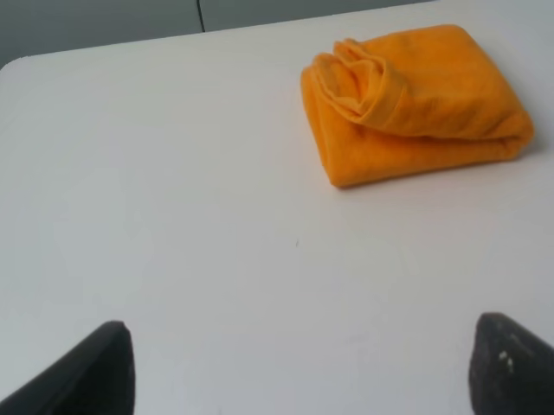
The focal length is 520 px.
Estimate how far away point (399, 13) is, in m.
0.657
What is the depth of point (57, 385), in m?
0.082
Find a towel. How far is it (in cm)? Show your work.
Position in the image: (412, 101)
Opposite edges: (309, 119), (509, 86)
Size in pixels = sqrt((509 - 309)^2 + (119 - 86)^2) = 203 px
Real size: about 18.5 cm
Depth = focal length * real size / size in pixels = 520 * 18.5 / 203 = 47.4 cm
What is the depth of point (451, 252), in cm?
43.0
